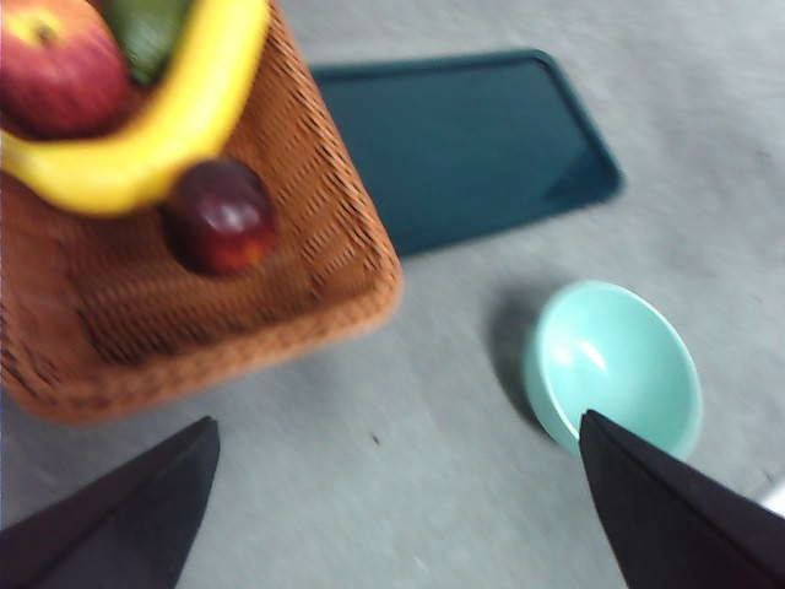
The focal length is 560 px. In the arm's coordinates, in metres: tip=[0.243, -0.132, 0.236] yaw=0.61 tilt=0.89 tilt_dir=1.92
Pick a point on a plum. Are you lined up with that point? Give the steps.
Plum: at (221, 217)
Going straight down, the gripper lands at: (283, 528)
Error right in the picture ≈ -0.055 m
Error up in the picture ≈ 0.139 m
Picture right, in the arm's axes = (cos(yaw), sin(yaw)) = (cos(0.61), sin(0.61)) = (0.820, 0.573)
Picture up, in the arm's axes = (-sin(yaw), cos(yaw)) = (-0.573, 0.820)
Move = error right · picture right + error up · picture up = -0.055 · (0.820, 0.573) + 0.139 · (-0.573, 0.820) = (-0.125, 0.082) m
Target = tip + move = (0.243, -0.132) + (-0.125, 0.082) = (0.118, -0.050) m
Distance to move = √((-0.125)² + 0.082²) = 0.149 m
Lined up (within 0.02 m)? 0.149 ≥ 0.02, so no
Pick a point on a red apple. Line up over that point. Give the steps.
Red apple: at (59, 68)
Going straight down, the gripper lands at: (283, 528)
Error right in the picture ≈ -0.142 m
Error up in the picture ≈ 0.200 m
Picture right, in the arm's axes = (cos(yaw), sin(yaw)) = (cos(0.61), sin(0.61)) = (0.820, 0.573)
Picture up, in the arm's axes = (-sin(yaw), cos(yaw)) = (-0.573, 0.820)
Move = error right · picture right + error up · picture up = -0.142 · (0.820, 0.573) + 0.200 · (-0.573, 0.820) = (-0.231, 0.083) m
Target = tip + move = (0.243, -0.132) + (-0.231, 0.083) = (0.012, -0.049) m
Distance to move = √((-0.231)² + 0.083²) = 0.245 m
Lined up to begin with (within 0.02 m)? 0.245 ≥ 0.02, so no
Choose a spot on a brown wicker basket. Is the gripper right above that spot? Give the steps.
Brown wicker basket: at (313, 246)
Going straight down, the gripper lands at: (283, 528)
Error right in the picture ≈ -0.003 m
Error up in the picture ≈ 0.160 m
Picture right, in the arm's axes = (cos(yaw), sin(yaw)) = (cos(0.61), sin(0.61)) = (0.820, 0.573)
Picture up, in the arm's axes = (-sin(yaw), cos(yaw)) = (-0.573, 0.820)
Move = error right · picture right + error up · picture up = -0.003 · (0.820, 0.573) + 0.160 · (-0.573, 0.820) = (-0.094, 0.129) m
Target = tip + move = (0.243, -0.132) + (-0.094, 0.129) = (0.149, -0.003) m
Distance to move = √((-0.094)² + 0.129²) = 0.160 m
Lined up (within 0.02 m)? 0.160 ≥ 0.02, so no
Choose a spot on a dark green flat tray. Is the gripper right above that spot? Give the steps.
Dark green flat tray: at (460, 142)
Going straight down, the gripper lands at: (283, 528)
Error right in the picture ≈ 0.111 m
Error up in the picture ≈ 0.292 m
Picture right, in the arm's axes = (cos(yaw), sin(yaw)) = (cos(0.61), sin(0.61)) = (0.820, 0.573)
Picture up, in the arm's axes = (-sin(yaw), cos(yaw)) = (-0.573, 0.820)
Move = error right · picture right + error up · picture up = 0.111 · (0.820, 0.573) + 0.292 · (-0.573, 0.820) = (-0.076, 0.303) m
Target = tip + move = (0.243, -0.132) + (-0.076, 0.303) = (0.167, 0.171) m
Distance to move = √((-0.076)² + 0.303²) = 0.312 m
Lined up (within 0.02 m)? 0.312 ≥ 0.02, so no
